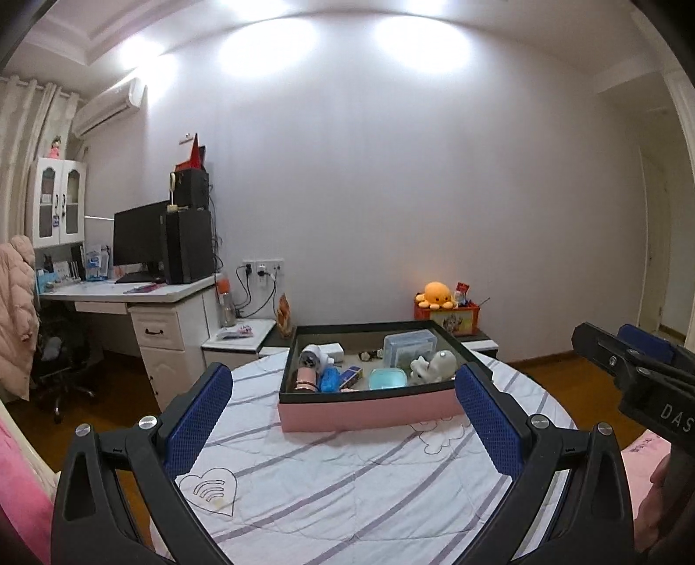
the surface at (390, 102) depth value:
1.32 metres
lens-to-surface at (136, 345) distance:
1.60 metres
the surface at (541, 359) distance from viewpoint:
1.61 metres
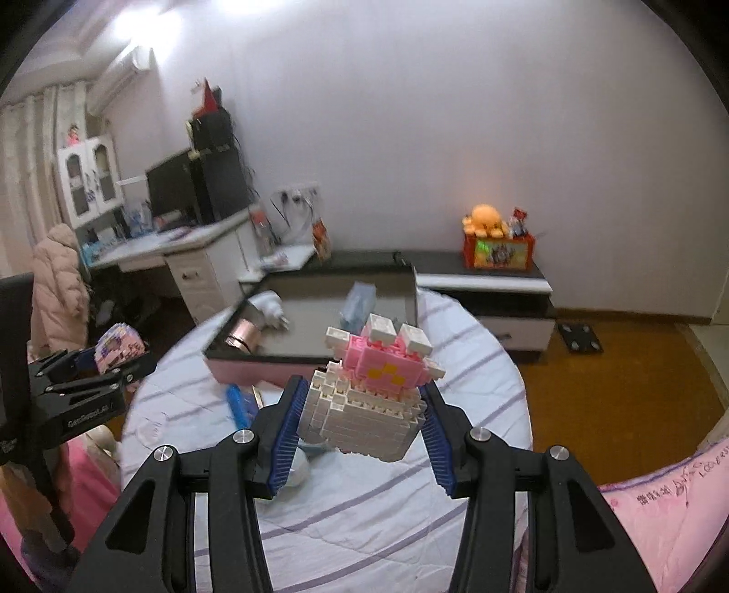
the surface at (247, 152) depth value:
1.30 metres
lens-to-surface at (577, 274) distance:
1.26 metres
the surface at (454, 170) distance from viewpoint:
1.17 metres
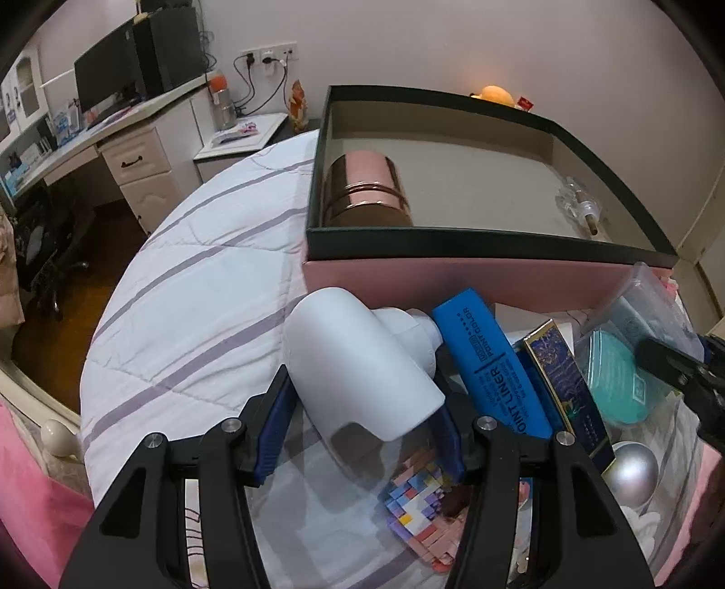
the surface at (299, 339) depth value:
0.09 metres
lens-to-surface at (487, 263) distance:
0.10 metres
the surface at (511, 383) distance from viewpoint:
0.09 metres
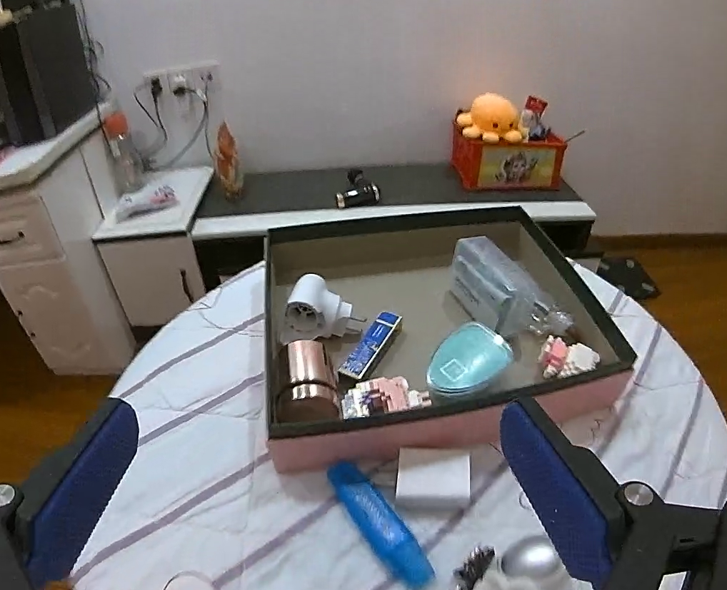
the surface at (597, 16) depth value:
1.12 metres
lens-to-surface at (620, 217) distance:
1.65 metres
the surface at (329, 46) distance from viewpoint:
1.16 metres
